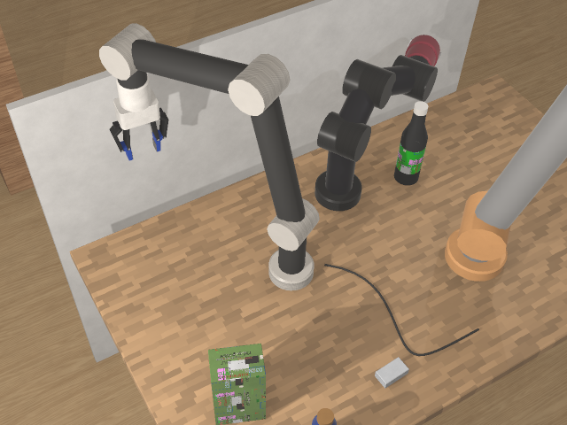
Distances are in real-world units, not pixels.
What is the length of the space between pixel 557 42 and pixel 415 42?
1763 mm

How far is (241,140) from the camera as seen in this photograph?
1962mm

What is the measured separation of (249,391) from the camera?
53.30 inches

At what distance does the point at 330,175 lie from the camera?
5.687 feet

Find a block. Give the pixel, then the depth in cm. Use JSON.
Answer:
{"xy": [392, 372], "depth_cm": 149.9}

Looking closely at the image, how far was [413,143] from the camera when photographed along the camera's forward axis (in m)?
1.732

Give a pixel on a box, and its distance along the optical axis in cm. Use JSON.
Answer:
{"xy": [237, 383], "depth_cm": 132.4}

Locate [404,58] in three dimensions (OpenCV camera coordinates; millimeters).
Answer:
(279, -354, 1758)

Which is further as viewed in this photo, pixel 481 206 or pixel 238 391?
pixel 481 206

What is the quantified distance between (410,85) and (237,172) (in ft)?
1.797

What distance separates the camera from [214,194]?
5.936 ft

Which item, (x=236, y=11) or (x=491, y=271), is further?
(x=236, y=11)

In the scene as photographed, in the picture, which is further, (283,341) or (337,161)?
(337,161)

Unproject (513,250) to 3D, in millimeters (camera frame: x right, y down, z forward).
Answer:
(519, 85, 1722)

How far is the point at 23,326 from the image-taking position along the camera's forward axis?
240.6cm

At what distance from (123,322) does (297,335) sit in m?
0.361

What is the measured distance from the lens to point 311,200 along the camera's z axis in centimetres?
180.3

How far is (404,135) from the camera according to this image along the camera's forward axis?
1741 millimetres

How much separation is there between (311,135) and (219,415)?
0.928m
